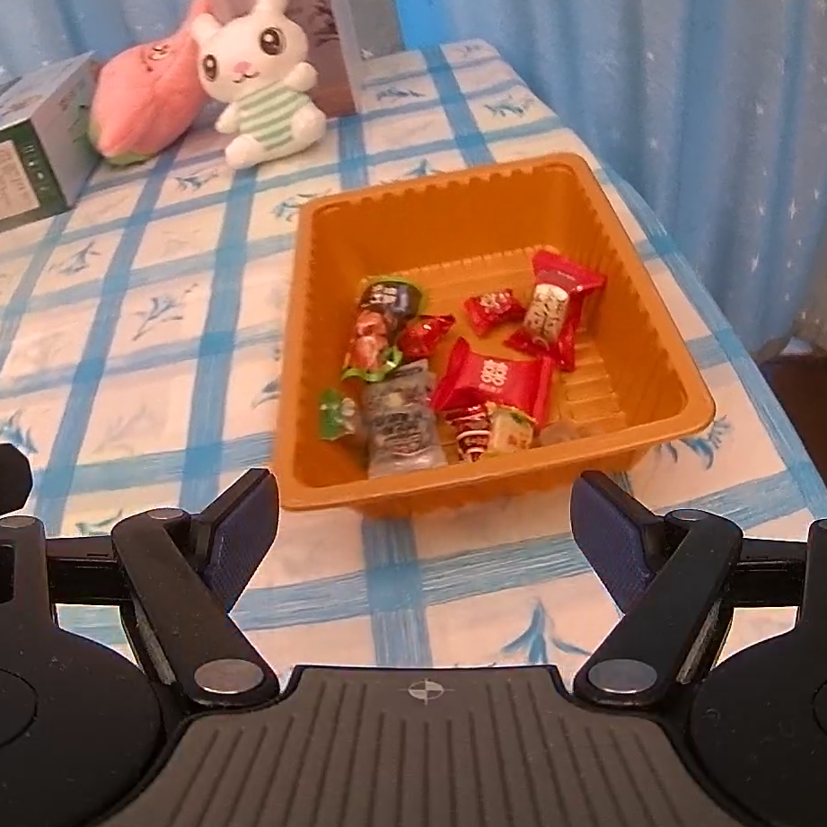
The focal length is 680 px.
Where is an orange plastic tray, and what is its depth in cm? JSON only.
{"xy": [463, 233], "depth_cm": 51.6}
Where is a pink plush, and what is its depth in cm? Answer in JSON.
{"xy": [149, 96], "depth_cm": 72.1}
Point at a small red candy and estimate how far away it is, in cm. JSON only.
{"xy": [563, 282], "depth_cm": 41.9}
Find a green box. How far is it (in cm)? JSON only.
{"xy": [14, 161], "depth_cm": 67.1}
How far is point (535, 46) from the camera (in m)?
0.903
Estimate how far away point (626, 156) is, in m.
0.991
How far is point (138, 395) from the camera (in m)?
0.476
